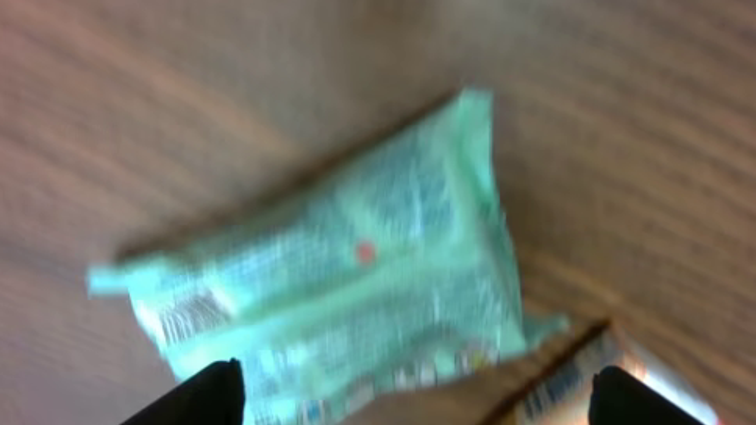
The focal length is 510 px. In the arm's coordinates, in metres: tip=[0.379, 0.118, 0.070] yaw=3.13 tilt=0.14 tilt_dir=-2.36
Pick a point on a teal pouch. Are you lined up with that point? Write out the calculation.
Teal pouch: at (350, 291)
Spot straight below the gripper: (401, 253)
Gap right in the image ~ -0.016 m
Gap up in the image ~ -0.014 m
Image right, in the arm's axes = (cos(yaw), sin(yaw)) = (cos(3.13), sin(3.13)) = (-1.000, 0.012)
Image up, in the arm's axes = (-sin(yaw), cos(yaw)) = (-0.012, -1.000)
Move = gap right * image right + gap up * image up = -0.016 * (-1.000, 0.012) + (-0.014) * (-0.012, -1.000) = (0.016, 0.014) m
New position = tip + move = (0.379, 0.118) + (0.016, 0.014) = (0.395, 0.132) m
Distance to move = sqrt(0.016**2 + 0.014**2) = 0.021 m
Lined up (within 0.02 m)? 0.021 >= 0.02, so no
